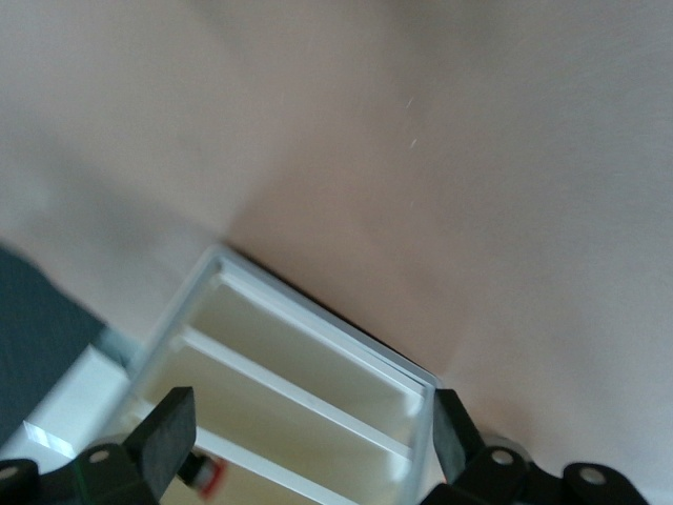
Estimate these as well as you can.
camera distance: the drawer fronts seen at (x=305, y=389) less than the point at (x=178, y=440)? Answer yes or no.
no

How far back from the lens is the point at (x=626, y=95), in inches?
7 inches

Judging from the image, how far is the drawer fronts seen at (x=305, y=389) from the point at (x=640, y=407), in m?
0.30 metres

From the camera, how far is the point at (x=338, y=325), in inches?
16 inches

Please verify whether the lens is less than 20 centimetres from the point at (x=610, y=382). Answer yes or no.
no

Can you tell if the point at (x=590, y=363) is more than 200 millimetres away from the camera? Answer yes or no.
yes

